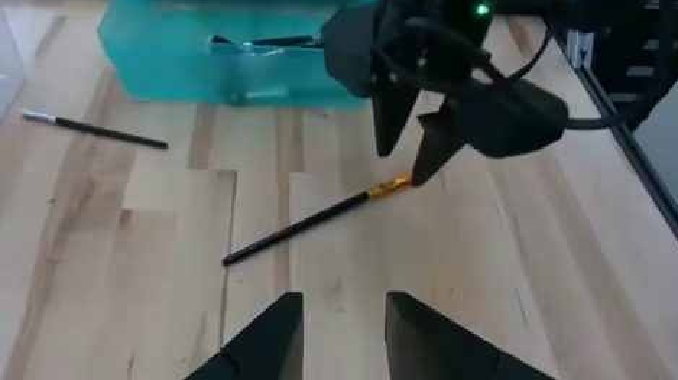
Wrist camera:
Input: Is the thin dark-handled brush at (385,188) further left than the gripper is?
Output: No.
Input: In the approach direction, what's the distance between the fingertips and the thin dark-handled brush at (385,188)? A rough figure will do.
Output: 282 mm.
